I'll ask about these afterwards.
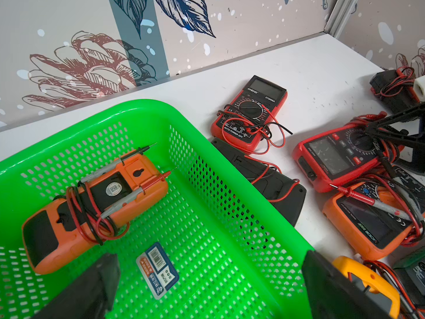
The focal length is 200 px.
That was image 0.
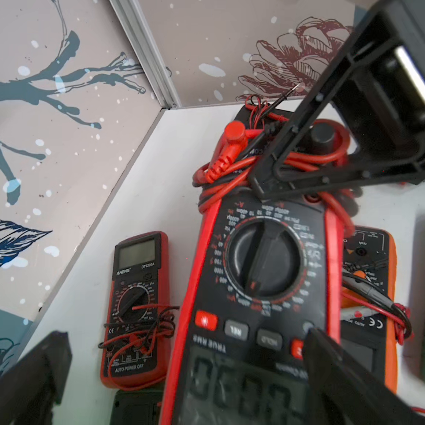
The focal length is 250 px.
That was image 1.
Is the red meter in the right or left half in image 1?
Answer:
left
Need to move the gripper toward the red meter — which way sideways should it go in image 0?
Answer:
right
